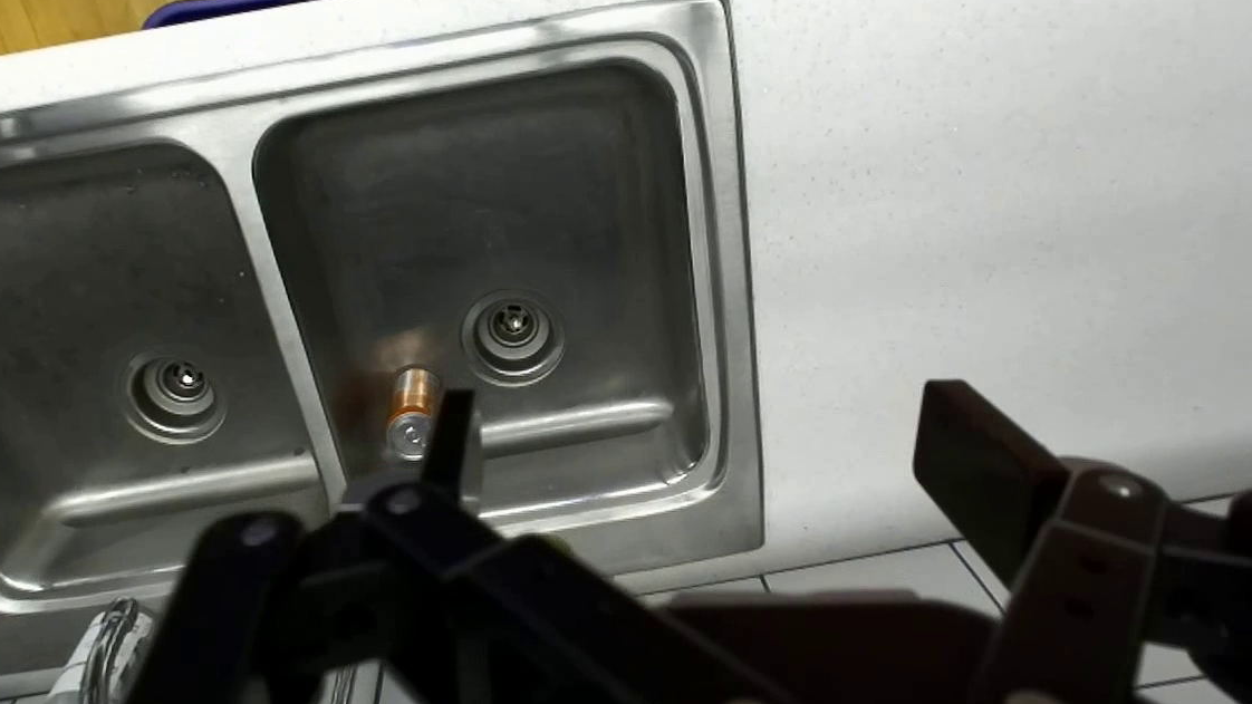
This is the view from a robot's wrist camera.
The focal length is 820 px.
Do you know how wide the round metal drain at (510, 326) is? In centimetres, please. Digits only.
10.1
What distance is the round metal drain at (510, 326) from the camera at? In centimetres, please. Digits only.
87.8
